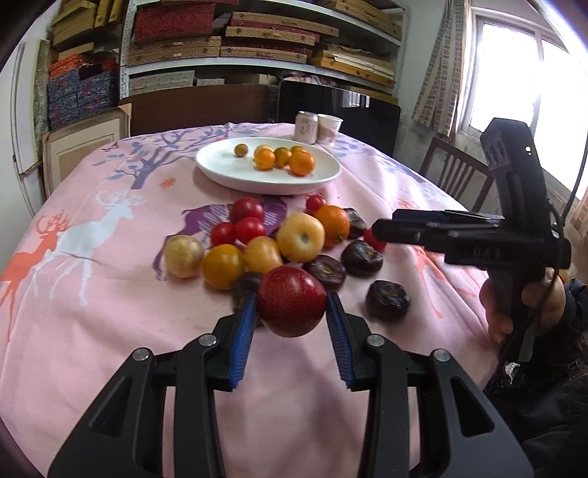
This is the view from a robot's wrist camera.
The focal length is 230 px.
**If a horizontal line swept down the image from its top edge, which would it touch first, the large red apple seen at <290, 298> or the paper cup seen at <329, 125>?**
the paper cup

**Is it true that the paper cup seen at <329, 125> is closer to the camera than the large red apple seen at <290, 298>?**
no

